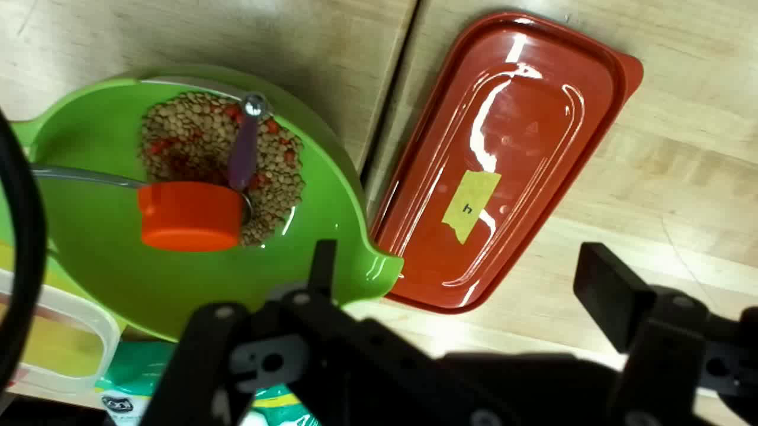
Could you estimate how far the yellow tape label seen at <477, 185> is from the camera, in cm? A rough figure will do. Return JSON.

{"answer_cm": 31}

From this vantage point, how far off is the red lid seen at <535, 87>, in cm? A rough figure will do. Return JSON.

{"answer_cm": 27}

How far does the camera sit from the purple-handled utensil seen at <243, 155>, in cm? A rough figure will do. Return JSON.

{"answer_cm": 25}

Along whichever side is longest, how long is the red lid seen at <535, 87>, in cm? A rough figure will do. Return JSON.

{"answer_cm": 23}

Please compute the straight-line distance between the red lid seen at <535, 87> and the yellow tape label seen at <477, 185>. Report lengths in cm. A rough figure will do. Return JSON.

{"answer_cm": 8}

